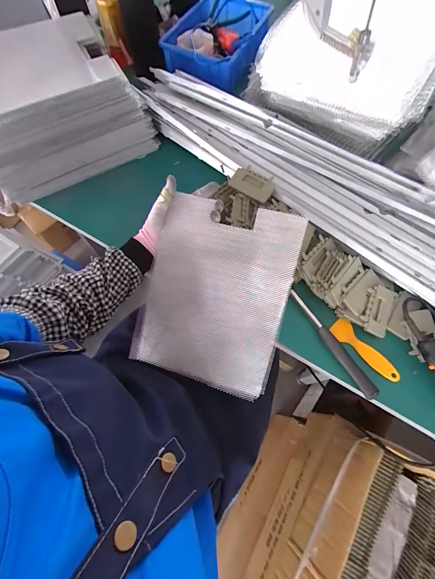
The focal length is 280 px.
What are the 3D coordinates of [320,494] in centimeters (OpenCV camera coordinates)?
(21.2, 42.4, 56.8)

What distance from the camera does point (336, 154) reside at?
1.782ft

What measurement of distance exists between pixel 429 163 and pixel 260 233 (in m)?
0.284

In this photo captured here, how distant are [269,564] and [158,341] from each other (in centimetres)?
60.0

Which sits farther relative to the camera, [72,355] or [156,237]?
[156,237]

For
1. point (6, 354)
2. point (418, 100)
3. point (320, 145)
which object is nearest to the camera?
point (6, 354)

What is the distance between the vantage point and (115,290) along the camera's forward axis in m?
0.487

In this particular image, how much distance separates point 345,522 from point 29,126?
0.909 m

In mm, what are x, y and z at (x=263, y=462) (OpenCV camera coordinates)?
(156, 594, 945)

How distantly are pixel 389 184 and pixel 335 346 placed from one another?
315 mm

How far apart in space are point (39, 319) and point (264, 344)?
359 mm

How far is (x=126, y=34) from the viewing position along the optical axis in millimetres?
909

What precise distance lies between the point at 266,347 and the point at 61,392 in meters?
0.338

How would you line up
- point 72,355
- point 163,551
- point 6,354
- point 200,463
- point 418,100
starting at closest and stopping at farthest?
point 163,551 < point 6,354 < point 72,355 < point 200,463 < point 418,100

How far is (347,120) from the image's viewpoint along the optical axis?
48.6cm

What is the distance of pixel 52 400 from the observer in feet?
0.797

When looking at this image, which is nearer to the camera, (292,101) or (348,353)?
(348,353)

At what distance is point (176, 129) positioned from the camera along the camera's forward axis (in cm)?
63.2

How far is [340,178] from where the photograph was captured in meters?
0.527

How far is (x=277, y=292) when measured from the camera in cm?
49.1

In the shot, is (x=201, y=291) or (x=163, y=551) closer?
(x=163, y=551)

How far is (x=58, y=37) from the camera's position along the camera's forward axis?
1.826 feet

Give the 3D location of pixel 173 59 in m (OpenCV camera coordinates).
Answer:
(-0.125, -0.657, 0.784)
